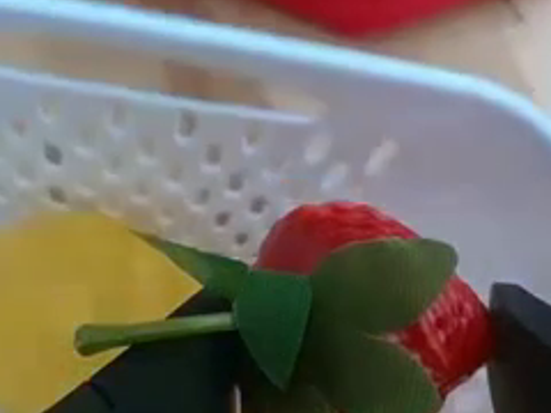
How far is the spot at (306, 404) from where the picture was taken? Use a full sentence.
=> From the lens, the spot at (306, 404) is about 9.2 cm away.
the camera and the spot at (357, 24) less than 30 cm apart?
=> Yes
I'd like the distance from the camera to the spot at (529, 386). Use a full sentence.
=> The distance from the camera to the spot at (529, 386) is 8.8 cm.
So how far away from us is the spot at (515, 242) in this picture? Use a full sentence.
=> The spot at (515, 242) has a depth from the camera of 11.8 cm.
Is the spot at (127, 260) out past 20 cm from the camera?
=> No
